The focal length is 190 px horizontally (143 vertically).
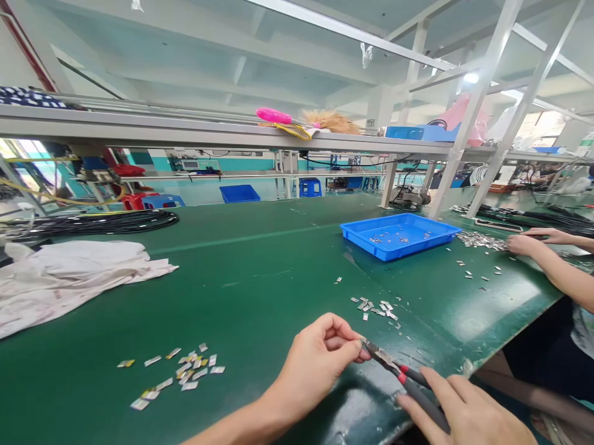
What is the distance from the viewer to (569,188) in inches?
52.71

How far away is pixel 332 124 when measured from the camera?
0.504 m

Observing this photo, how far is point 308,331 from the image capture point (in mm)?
230

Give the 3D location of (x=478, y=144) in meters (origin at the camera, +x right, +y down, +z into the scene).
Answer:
(0.727, -0.422, 0.643)

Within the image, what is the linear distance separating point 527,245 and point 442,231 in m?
0.239

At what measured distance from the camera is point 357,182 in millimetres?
4803

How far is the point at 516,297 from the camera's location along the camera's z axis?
13.14 inches

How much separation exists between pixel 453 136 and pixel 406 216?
1.447 ft

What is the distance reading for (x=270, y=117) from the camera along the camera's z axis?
0.970 feet

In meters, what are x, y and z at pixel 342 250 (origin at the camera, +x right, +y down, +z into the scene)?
(0.148, 0.119, 0.599)

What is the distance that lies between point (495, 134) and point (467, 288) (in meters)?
0.974

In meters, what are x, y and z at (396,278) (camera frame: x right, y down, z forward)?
(0.248, 0.185, 0.439)

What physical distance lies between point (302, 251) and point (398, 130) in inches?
25.04

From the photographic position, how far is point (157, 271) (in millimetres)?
537

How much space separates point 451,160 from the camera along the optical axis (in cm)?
62.4

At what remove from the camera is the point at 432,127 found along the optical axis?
664 millimetres

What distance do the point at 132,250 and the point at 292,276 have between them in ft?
1.388
